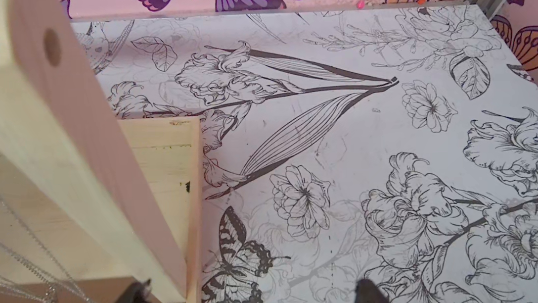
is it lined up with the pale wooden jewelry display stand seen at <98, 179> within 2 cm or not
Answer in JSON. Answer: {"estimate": false}
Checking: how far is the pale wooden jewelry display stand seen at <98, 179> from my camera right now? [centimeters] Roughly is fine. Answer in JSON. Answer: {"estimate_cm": 9}
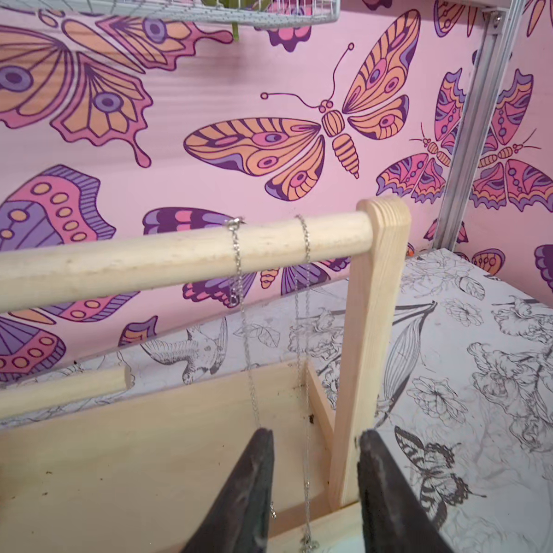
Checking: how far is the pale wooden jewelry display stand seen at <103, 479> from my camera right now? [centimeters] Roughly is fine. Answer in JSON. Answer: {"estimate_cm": 27}
